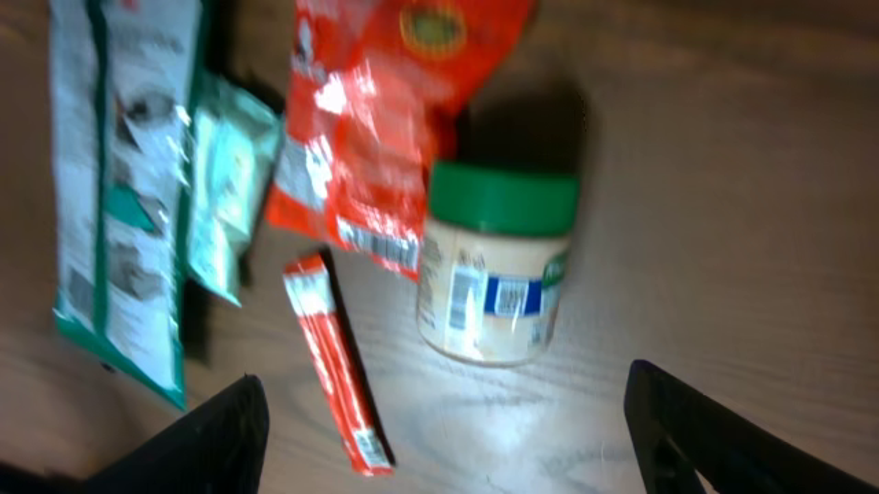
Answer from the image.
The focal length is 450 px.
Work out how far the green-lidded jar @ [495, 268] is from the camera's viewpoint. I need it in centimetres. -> 17.7 cm.
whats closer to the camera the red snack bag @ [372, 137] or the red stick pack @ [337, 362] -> The red snack bag.
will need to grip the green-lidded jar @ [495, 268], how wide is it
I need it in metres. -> 0.061 m.
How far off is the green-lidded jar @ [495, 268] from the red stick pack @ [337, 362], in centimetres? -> 14.7 cm.
